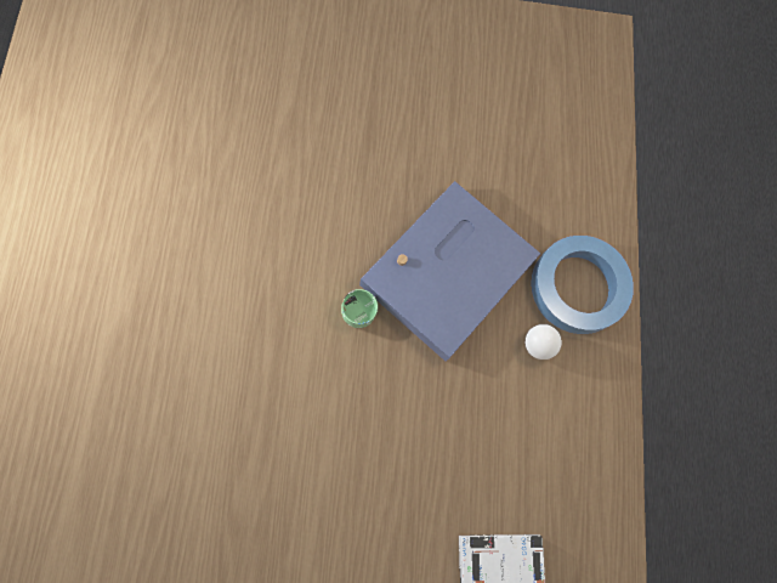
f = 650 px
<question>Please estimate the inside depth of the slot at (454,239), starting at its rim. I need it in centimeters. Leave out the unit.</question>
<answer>0.3</answer>
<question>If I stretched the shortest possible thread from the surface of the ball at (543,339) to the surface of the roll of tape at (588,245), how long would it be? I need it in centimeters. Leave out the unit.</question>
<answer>1.3</answer>
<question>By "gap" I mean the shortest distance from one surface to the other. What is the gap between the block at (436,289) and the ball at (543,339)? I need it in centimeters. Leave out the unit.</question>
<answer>4.8</answer>
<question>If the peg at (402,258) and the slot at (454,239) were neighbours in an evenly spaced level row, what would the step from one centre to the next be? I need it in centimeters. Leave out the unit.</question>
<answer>6.8</answer>
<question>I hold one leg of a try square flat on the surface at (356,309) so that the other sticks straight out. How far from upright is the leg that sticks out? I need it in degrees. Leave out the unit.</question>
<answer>0</answer>
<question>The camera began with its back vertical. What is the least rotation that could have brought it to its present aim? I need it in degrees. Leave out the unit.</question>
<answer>73</answer>
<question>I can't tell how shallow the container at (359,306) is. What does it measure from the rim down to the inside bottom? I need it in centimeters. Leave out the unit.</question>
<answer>1.8</answer>
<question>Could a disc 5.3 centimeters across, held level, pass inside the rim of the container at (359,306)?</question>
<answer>No</answer>
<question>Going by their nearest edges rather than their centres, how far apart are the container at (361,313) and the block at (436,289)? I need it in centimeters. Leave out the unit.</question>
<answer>0.4</answer>
